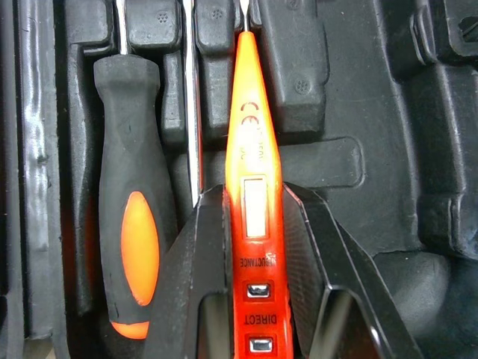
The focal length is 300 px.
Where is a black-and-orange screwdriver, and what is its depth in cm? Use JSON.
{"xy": [127, 217], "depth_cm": 8.8}
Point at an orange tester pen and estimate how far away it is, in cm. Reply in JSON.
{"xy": [252, 135], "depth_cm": 9.6}
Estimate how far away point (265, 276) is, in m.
0.088
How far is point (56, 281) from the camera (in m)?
0.092
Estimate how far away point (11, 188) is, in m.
0.094
